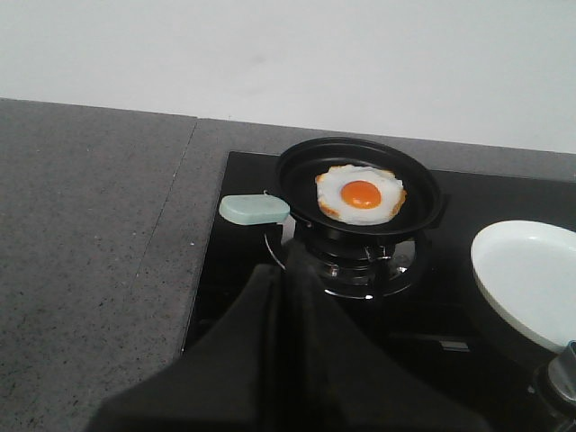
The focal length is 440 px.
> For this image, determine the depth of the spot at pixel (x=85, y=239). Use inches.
18.0 in
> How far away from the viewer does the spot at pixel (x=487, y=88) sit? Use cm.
66.8 cm
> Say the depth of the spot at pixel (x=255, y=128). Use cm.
69.5 cm
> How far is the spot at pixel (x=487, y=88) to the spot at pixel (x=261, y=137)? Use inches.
13.7 in
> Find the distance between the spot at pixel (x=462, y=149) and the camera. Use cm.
70.7 cm
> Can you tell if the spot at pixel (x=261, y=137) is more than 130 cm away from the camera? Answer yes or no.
no
